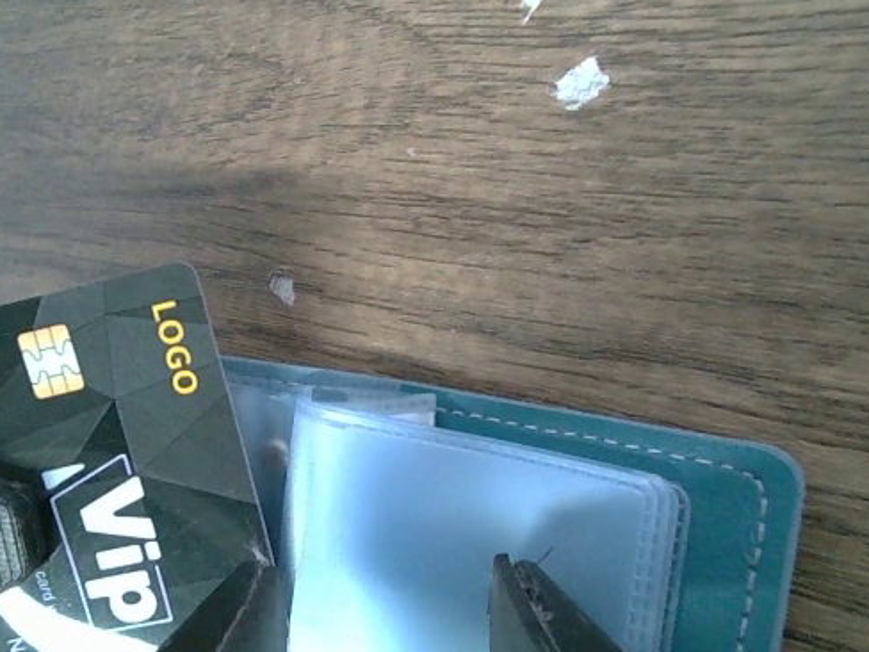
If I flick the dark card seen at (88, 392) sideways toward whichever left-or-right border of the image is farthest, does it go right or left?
Right
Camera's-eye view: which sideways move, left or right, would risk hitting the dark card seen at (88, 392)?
Left
